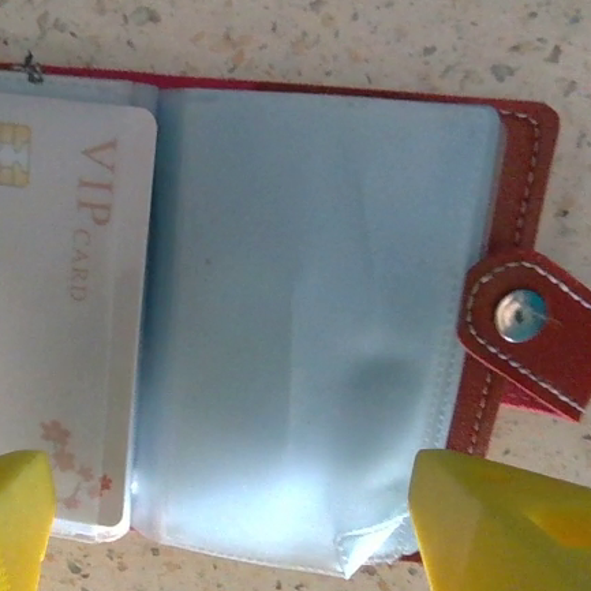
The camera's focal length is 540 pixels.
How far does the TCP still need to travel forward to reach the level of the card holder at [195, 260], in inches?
0.9 in

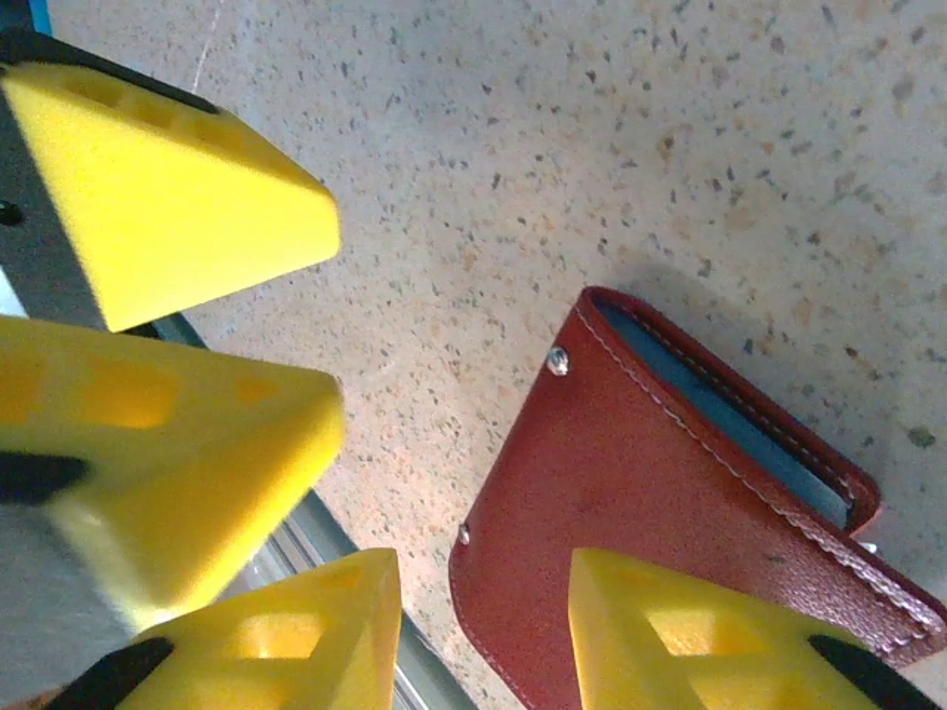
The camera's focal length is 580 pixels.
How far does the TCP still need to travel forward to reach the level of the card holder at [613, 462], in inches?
1.2 in

